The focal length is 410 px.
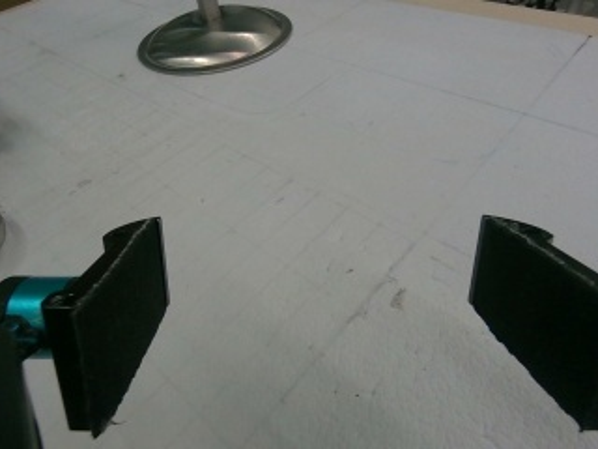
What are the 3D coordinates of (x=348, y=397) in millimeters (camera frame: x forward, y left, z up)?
(148, -18, -63)

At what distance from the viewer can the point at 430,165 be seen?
0.233 meters

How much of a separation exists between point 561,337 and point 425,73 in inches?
10.40

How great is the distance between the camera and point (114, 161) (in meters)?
0.259

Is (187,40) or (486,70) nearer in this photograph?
(486,70)

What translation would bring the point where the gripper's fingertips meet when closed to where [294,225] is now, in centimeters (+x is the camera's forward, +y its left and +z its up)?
(9.6, 0.5, 0.6)

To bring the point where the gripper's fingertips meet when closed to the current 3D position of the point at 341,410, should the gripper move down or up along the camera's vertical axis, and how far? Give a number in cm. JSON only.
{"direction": "down", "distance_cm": 6.0}

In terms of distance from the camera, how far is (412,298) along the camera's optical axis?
0.174 metres

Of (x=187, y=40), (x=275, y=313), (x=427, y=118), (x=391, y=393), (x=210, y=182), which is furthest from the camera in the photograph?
(x=187, y=40)

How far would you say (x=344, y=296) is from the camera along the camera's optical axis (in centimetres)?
17.8

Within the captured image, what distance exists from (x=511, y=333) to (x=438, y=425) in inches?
2.53

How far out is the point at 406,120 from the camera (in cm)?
26.4

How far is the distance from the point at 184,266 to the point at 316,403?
90 millimetres

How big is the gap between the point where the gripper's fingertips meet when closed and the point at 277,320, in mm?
69

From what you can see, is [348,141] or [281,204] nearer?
[281,204]

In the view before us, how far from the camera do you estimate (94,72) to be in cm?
35.8

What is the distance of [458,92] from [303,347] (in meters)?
0.212

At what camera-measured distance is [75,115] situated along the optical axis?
30.6 cm

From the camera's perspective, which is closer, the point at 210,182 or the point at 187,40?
the point at 210,182

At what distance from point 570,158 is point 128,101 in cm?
30.3

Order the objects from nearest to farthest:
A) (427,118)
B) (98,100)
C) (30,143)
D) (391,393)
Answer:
1. (391,393)
2. (427,118)
3. (30,143)
4. (98,100)

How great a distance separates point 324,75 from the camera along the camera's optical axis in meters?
0.316

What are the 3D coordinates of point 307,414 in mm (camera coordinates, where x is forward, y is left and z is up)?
(145, -3, -68)

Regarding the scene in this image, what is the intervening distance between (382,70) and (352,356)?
233 mm

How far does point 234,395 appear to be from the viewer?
15.1cm

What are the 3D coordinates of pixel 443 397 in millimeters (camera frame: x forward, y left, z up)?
(146, -51, -61)

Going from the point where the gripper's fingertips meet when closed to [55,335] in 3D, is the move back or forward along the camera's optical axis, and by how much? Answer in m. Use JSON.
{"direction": "back", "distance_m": 0.051}
